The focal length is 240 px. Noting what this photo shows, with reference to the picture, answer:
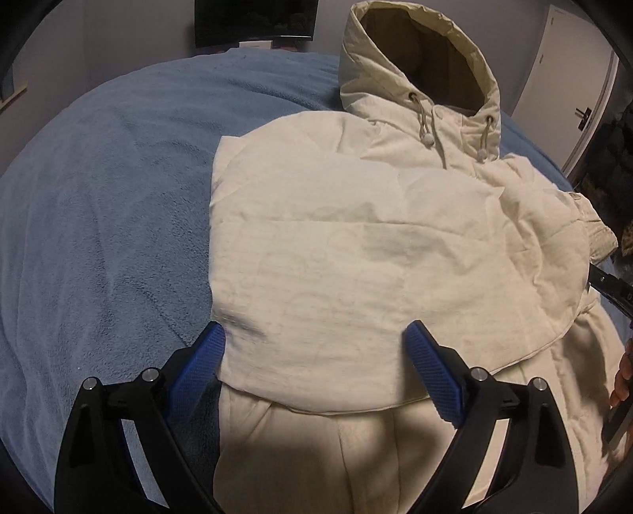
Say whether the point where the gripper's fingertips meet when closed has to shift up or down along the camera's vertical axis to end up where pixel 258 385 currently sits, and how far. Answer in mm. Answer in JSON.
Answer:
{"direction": "down", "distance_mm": 27}

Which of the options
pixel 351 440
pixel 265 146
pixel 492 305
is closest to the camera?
pixel 351 440

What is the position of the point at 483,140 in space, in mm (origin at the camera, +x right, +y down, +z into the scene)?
(202, -144, 220)

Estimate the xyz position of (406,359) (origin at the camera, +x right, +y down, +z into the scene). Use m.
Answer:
(0.045, 0.051, 0.110)

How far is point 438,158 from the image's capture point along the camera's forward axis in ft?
0.712

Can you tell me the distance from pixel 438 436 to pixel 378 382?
0.051 m

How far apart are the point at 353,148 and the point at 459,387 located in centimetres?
20.4

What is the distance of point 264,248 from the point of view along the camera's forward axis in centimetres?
12.7

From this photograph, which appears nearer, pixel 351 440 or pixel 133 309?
pixel 351 440

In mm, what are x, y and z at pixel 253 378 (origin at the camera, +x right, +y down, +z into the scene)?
(-31, 59, 105)

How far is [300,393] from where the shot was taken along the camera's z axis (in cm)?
10.1

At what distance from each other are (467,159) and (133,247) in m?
0.340

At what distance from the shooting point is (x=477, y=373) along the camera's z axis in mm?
67

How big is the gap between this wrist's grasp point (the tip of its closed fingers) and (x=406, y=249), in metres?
0.065

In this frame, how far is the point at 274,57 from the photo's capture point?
44.7 cm

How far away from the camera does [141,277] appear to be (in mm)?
146

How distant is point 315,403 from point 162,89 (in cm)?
51.2

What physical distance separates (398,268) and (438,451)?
4.26 inches

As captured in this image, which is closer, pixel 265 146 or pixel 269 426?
pixel 269 426

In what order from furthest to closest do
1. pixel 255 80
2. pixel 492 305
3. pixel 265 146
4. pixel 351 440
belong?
pixel 255 80 → pixel 265 146 → pixel 492 305 → pixel 351 440

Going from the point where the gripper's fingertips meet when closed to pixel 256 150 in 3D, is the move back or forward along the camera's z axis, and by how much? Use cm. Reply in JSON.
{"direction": "forward", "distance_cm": 4.8}

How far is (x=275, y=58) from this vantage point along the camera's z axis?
444 mm

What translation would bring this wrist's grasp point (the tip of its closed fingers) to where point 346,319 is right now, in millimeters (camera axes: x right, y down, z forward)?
(14, -5, -15)

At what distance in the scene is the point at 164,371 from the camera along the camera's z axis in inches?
2.71

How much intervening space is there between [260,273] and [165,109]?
13.06 inches

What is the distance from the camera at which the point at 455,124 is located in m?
0.226

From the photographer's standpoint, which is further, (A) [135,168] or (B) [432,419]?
(A) [135,168]
